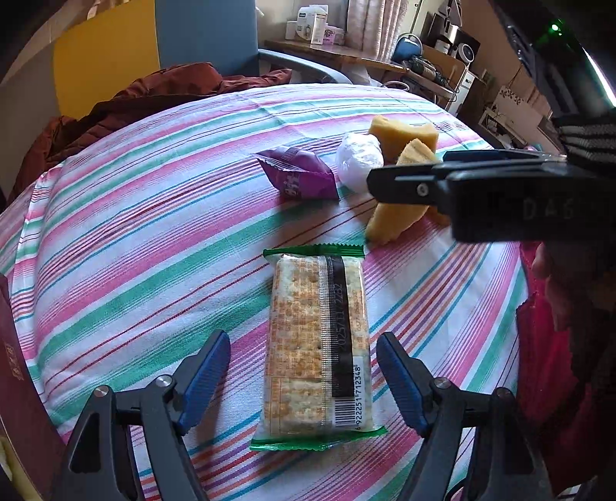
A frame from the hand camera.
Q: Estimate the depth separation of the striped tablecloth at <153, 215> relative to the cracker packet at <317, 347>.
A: 5.1 cm
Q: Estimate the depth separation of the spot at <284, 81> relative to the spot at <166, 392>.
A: 37.2 cm
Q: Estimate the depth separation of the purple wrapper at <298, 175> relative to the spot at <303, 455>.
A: 5.4 cm
